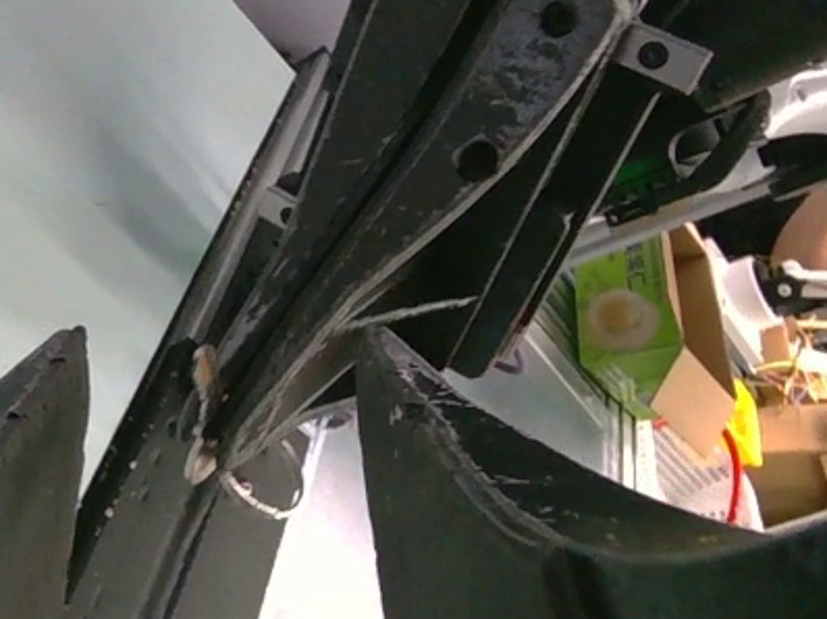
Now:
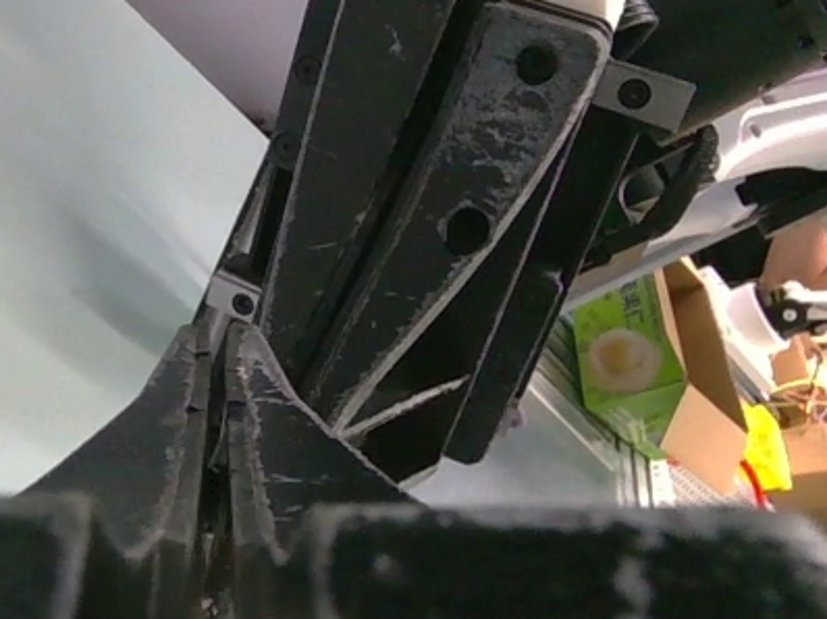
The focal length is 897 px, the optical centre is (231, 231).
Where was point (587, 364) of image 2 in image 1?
[585, 322]
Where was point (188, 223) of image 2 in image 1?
[213, 146]
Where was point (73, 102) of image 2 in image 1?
[106, 16]
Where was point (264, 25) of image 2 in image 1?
out of view
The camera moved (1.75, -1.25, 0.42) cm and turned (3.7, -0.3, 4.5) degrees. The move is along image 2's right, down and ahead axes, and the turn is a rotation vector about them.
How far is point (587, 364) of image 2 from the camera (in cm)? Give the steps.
Match in image 1: (585, 322)
Lens distortion: small
Without the rotation = (585, 322) rotated by (-3.7, 0.3, -4.5) degrees = (602, 353)
Parallax in x = 602 - 587 = 15 px
Pixels from centre = 602 - 231 = 371 px
Depth = (focal length × move right - pixels from centre × move ahead) / parallax = (897 × 1.75 - 371 × 0.42) / 15 = (1569.75 - 155.82) / 15 = 1413.93 / 15 = 94.3 cm
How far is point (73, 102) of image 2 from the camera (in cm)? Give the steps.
Match in image 1: (106, 16)
Lens distortion: small
Without the rotation = (106, 16) rotated by (-3.7, 0.3, -4.5) degrees = (98, 87)
Parallax in x = 98 - 73 = 25 px
Pixels from centre = 98 - 231 = -133 px
Depth = (focal length × move right - pixels from centre × move ahead) / parallax = (897 × 1.75 - (-133) × 0.42) / 25 = (1569.75 - (-55.86)) / 25 = 1625.61 / 25 = 65.0 cm
